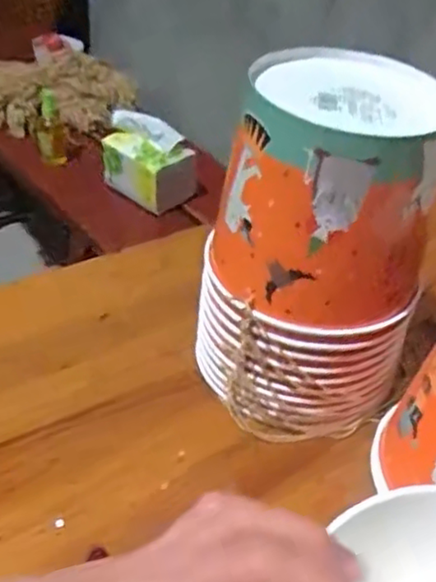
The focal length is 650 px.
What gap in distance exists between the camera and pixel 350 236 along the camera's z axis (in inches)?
15.69

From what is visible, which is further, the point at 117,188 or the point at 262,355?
the point at 117,188

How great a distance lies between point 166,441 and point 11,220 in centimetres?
132.7

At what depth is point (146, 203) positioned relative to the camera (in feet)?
3.583

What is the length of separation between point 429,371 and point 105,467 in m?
0.233

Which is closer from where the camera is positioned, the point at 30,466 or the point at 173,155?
the point at 30,466

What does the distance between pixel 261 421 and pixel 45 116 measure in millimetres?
887

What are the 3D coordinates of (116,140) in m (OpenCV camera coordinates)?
(-0.160, -0.236, 1.074)

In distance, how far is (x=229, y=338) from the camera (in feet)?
1.545

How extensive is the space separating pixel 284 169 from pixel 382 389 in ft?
0.674

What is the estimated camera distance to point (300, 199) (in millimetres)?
393

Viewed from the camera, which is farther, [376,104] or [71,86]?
[71,86]

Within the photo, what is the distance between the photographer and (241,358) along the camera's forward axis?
0.469 meters

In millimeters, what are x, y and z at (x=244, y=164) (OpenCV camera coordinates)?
(17, -78, 417)

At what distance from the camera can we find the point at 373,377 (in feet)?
1.588

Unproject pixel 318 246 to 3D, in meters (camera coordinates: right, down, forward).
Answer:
(0.063, -0.027, 0.404)

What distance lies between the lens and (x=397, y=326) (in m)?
0.459

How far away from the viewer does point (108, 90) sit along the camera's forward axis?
130.6 cm

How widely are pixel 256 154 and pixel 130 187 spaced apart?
69.2 centimetres

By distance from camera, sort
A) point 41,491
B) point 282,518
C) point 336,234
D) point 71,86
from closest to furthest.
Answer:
1. point 282,518
2. point 336,234
3. point 41,491
4. point 71,86

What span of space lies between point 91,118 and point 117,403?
86.4 centimetres

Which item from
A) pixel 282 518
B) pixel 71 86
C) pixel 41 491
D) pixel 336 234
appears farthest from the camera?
pixel 71 86

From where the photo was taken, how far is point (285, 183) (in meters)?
0.394
